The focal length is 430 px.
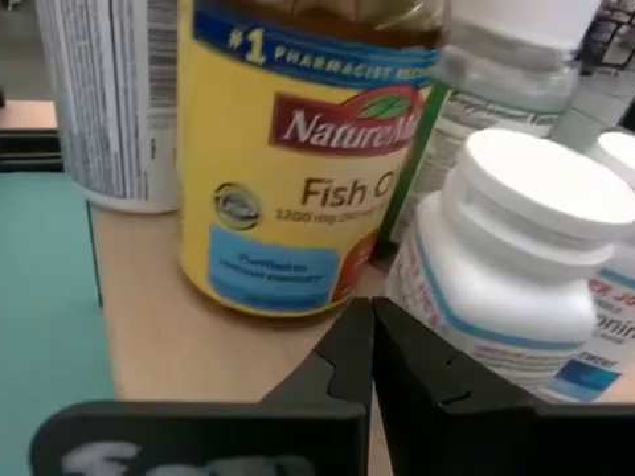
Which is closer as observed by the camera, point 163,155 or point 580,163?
point 580,163

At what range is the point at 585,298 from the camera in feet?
0.31

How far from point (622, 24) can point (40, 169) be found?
603.1cm

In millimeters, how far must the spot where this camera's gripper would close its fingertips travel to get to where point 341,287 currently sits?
33

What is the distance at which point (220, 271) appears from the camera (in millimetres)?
132

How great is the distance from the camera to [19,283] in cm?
31.4

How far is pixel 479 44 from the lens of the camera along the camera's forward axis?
0.13 m

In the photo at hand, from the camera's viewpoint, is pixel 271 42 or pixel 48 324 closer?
pixel 271 42

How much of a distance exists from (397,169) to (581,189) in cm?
4.8

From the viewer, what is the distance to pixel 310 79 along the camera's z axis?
3.70 inches

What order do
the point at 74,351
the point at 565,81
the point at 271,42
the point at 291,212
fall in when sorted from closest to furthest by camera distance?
the point at 271,42 → the point at 291,212 → the point at 565,81 → the point at 74,351

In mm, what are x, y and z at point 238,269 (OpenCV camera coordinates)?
(-24, 9, 129)

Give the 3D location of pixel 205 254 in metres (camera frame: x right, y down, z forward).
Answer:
(-0.034, 0.005, 0.130)

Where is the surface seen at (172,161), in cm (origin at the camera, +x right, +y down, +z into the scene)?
(-5.5, -2.9, 16.2)

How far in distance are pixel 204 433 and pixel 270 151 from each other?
0.259 feet

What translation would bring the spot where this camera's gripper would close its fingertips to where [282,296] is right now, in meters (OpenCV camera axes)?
(-0.024, 0.000, 0.026)

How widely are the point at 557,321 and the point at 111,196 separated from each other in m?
0.16

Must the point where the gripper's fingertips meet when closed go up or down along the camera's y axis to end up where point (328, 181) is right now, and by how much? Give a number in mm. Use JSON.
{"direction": "up", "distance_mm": 33}

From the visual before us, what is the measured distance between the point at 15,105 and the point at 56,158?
137 millimetres

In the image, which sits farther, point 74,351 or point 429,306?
point 74,351

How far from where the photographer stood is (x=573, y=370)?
13.2 cm

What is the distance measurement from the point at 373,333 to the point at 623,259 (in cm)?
7.6

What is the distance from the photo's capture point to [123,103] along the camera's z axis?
0.469ft

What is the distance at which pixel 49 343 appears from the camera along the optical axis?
284 millimetres

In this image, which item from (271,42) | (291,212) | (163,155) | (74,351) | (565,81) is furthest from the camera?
(74,351)

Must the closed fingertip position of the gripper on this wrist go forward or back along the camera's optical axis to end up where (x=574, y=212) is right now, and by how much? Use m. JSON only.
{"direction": "back", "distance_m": 0.026}

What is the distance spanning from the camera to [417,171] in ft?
0.50
